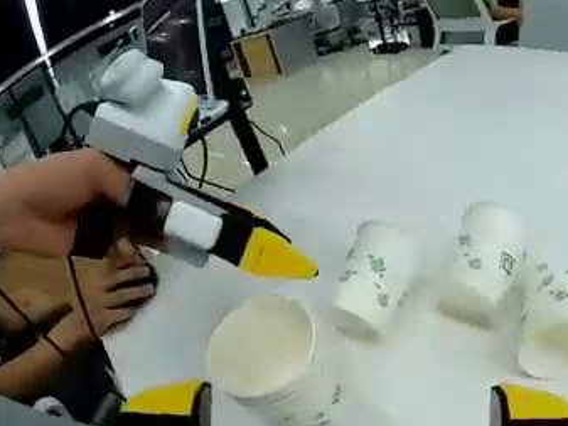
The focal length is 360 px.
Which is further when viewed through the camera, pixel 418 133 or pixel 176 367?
pixel 418 133

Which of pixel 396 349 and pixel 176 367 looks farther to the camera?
pixel 176 367

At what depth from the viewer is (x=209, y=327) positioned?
36.7cm

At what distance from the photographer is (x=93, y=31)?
188.08 inches

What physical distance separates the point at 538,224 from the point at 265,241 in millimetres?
284

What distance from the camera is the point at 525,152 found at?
15.75 inches

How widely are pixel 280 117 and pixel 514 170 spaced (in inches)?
113.18

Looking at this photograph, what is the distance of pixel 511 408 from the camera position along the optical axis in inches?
2.84

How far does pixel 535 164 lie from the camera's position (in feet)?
1.220

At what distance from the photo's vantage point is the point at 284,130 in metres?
2.799

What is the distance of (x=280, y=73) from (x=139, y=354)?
4618mm

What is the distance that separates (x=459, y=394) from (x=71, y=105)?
245.93 inches

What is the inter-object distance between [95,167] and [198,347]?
0.734 feet

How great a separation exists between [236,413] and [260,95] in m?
4.144

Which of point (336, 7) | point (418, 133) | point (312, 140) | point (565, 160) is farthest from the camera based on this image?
point (336, 7)

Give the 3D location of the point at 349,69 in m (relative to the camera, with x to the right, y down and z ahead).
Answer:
(0.702, -1.638, 3.741)

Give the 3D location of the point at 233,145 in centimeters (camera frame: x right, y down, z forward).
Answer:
(-44.3, -57.2, 298.2)

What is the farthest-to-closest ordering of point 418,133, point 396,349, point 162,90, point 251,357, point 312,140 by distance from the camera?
point 312,140 → point 418,133 → point 396,349 → point 162,90 → point 251,357

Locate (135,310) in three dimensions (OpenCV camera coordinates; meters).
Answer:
(-0.207, 0.130, 0.443)

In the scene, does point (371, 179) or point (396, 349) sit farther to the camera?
point (371, 179)

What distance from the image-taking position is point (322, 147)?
624mm

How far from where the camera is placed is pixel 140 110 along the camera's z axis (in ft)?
0.696

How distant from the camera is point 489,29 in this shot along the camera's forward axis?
1.476 m
